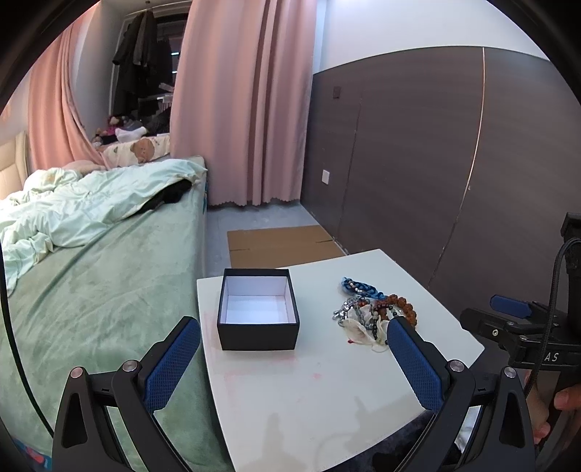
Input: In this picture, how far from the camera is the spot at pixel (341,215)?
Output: approx. 53.3 inches
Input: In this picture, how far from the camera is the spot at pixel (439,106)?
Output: approx. 22.1 inches
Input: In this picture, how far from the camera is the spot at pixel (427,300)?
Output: approx. 15.4 inches
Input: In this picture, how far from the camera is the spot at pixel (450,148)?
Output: approx. 22.8 inches
